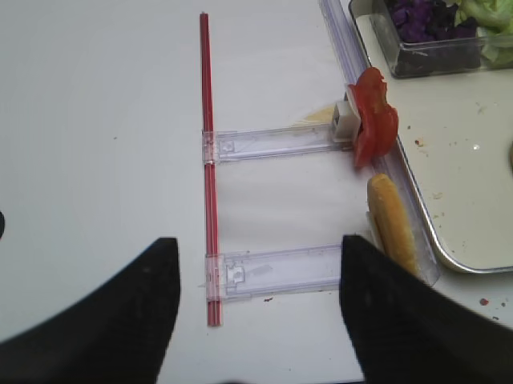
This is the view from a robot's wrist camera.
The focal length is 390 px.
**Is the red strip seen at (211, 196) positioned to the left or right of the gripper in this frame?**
left

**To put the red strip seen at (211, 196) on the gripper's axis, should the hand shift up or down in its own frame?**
down

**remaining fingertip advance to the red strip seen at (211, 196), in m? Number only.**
0.238

